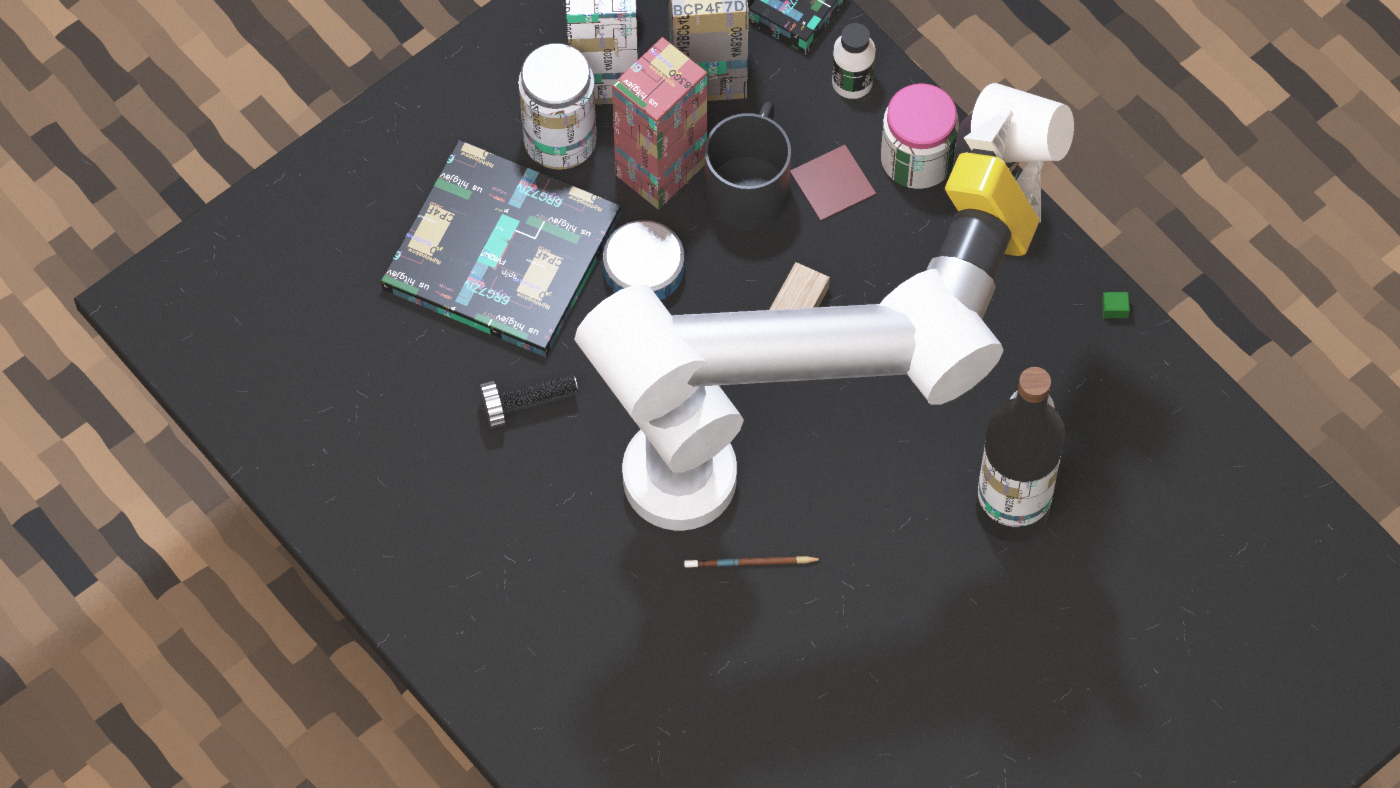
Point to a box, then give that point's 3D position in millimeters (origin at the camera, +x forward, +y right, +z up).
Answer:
[501, 248], at (4076, -209, 153)

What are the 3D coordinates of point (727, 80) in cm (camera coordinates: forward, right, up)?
(414.0, 2.9, 33.5)

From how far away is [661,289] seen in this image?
13.279 ft

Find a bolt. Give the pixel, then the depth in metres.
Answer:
(522, 397), 3.990 metres

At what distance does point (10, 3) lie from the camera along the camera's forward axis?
495.3 cm

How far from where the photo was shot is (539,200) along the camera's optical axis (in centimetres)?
410.1

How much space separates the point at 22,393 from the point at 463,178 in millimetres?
864

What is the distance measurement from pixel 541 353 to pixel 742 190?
0.884ft

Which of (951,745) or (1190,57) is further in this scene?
(1190,57)

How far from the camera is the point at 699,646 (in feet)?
12.816

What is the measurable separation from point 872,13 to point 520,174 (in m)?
0.962

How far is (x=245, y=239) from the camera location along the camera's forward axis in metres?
4.105

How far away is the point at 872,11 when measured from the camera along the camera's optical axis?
4947 millimetres

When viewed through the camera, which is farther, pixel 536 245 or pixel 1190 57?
pixel 1190 57

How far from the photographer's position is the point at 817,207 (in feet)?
13.510

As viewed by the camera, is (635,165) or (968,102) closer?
(635,165)

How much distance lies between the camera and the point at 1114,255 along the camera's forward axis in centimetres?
479.7

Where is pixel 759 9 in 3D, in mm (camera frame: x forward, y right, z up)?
(4190, 64, 416)

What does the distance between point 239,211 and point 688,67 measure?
520 mm
